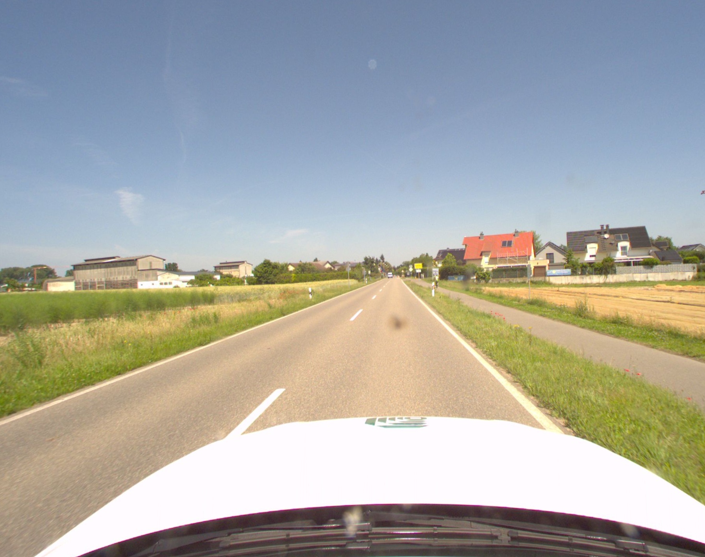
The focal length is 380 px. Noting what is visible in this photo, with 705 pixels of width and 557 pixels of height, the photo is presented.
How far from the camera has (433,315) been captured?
44.7 feet

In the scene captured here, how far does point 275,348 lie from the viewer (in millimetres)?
8668

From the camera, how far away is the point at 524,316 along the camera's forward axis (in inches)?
619

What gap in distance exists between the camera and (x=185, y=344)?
31.0ft

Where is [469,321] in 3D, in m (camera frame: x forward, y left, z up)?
(10.73, -3.45, -1.24)

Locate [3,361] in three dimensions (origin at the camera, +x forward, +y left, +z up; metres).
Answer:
(7.86, 6.45, -1.52)

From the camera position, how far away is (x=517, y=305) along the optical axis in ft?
64.6

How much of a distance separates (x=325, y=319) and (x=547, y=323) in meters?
8.15

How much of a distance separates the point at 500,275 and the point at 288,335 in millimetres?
66781

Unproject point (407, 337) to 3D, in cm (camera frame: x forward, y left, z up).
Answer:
(902, -137, -140)

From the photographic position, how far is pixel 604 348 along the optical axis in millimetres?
8754

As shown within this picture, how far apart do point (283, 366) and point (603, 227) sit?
85456 millimetres

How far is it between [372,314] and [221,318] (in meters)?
5.66

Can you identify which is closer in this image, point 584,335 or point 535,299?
point 584,335

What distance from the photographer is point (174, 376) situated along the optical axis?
260 inches

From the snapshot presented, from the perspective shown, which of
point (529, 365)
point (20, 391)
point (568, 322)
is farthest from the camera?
point (568, 322)

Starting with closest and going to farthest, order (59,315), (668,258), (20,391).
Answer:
(20,391), (59,315), (668,258)

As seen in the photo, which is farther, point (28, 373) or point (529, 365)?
point (28, 373)

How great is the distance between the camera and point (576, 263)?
62.6 metres

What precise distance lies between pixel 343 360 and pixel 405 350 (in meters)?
1.37

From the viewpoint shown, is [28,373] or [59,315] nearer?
[28,373]

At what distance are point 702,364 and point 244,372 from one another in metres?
8.70

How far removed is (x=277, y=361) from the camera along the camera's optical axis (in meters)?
7.07
